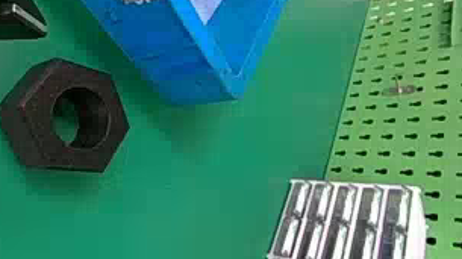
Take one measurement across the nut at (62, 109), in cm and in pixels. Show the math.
Real size ≈ 8.4 cm
Edge pixels: (58, 169), (66, 60)
Apparent size = √((66 − 58)² + (169 − 60)²) = 109 px
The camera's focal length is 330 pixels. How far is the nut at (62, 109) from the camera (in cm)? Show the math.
Distance = focal length × real size ÷ apparent size = 330 × 8.4 ÷ 109 = 25.4 cm
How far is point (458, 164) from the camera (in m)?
0.655
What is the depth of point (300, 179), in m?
0.652
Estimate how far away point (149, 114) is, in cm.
38.6
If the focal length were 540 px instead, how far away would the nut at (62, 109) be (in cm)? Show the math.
Distance = focal length × real size ÷ apparent size = 540 × 8.4 ÷ 109 = 41.6 cm
